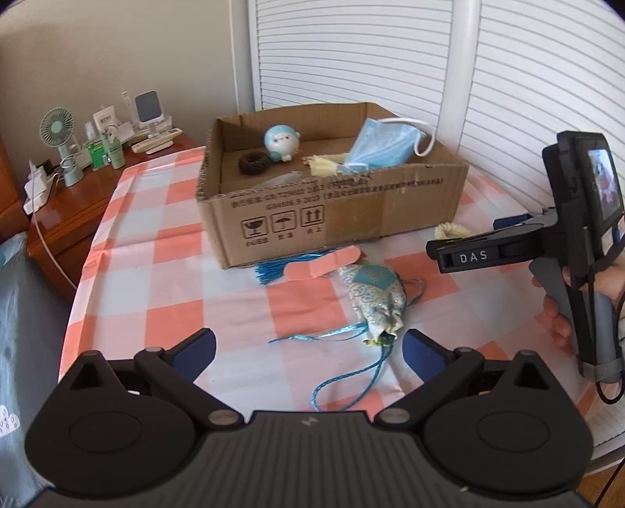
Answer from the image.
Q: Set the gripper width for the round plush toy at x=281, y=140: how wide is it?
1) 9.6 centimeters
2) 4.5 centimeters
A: 2
